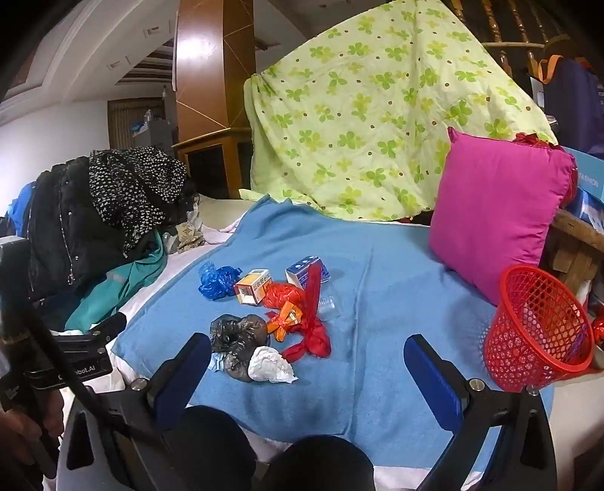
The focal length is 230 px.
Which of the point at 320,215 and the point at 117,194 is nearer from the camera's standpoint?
the point at 117,194

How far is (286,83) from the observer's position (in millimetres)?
975

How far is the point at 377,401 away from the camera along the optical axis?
27.9 cm

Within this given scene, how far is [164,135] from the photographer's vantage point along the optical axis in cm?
367.8

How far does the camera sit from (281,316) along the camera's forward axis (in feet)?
1.303

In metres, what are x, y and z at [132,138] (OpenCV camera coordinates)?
(-3.305, -2.429, 2.981)

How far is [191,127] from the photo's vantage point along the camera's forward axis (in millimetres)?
1037

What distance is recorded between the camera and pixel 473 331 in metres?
0.351

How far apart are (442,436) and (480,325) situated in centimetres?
25.0

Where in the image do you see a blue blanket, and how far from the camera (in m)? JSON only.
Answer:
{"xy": [378, 287], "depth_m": 0.492}

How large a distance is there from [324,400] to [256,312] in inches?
9.44

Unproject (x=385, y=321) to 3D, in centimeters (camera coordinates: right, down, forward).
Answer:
(15.0, 10.4, 40.6)

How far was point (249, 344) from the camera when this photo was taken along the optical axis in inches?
13.40

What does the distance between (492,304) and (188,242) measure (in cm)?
101.1

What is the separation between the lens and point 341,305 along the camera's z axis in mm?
457

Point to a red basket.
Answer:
(536, 332)

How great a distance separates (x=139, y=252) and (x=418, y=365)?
78.6cm

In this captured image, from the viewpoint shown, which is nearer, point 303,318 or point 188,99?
point 303,318

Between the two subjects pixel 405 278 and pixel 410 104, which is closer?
pixel 405 278
